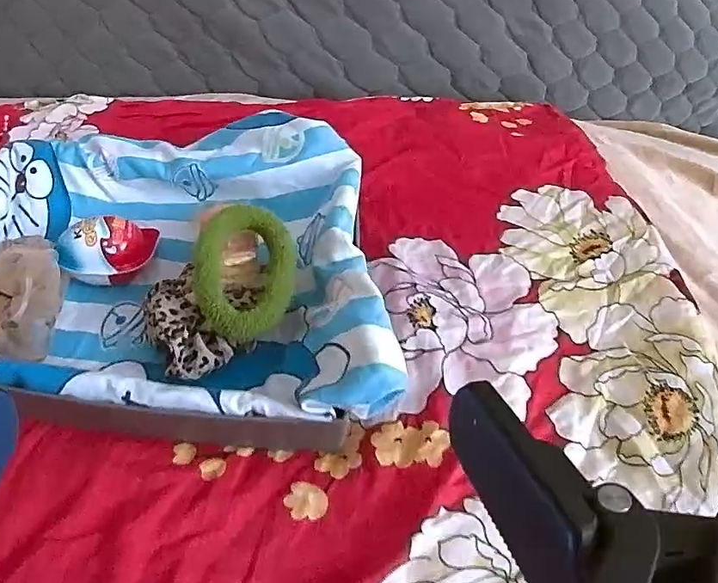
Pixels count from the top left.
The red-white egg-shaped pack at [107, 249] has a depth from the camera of 10.9 inches.
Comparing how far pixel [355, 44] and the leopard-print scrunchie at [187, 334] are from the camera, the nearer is the leopard-print scrunchie at [187, 334].
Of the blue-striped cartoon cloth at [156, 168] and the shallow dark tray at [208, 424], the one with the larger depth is the blue-striped cartoon cloth.
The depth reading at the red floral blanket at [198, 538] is 8.3 inches.
